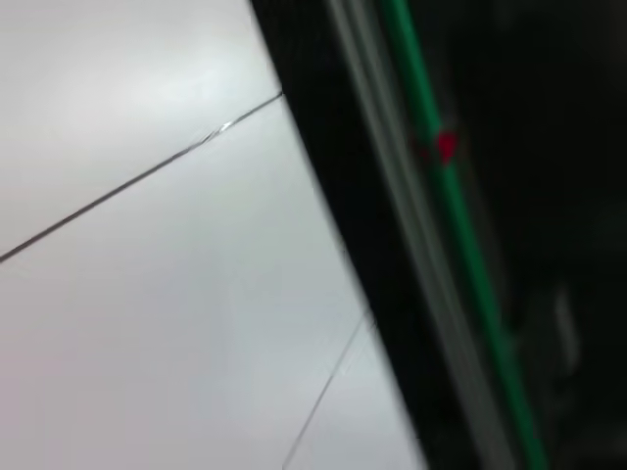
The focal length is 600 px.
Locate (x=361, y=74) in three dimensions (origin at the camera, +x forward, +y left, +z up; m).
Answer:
(1.947, -0.179, 0.531)

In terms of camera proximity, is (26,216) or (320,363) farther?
(320,363)

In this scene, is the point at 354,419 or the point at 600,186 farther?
the point at 600,186

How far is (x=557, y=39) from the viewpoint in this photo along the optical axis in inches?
85.28

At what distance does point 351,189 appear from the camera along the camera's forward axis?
2300mm

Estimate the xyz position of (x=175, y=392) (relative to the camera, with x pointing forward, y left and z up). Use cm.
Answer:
(58.2, 12.7, -15.0)

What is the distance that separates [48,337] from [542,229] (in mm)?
2326

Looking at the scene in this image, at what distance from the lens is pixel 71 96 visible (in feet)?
1.772

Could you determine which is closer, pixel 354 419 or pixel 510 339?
pixel 354 419

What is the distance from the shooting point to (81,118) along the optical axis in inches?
21.50

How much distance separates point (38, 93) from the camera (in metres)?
0.510

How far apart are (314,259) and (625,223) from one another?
6.375 feet

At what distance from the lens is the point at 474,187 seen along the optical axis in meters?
2.487

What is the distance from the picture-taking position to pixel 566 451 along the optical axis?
291.5 cm

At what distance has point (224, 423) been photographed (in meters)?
0.633

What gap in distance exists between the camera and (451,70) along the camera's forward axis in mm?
2316

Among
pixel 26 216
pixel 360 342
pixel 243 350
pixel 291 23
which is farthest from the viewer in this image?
pixel 291 23

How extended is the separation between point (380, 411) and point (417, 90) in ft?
4.567

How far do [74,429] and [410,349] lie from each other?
7.213 ft

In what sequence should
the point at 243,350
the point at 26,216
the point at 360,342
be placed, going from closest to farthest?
1. the point at 26,216
2. the point at 243,350
3. the point at 360,342

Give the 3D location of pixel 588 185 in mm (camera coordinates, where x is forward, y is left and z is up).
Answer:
(2346, -1095, 204)

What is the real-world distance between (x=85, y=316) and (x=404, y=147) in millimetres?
1652

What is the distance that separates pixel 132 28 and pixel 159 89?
6.6 cm
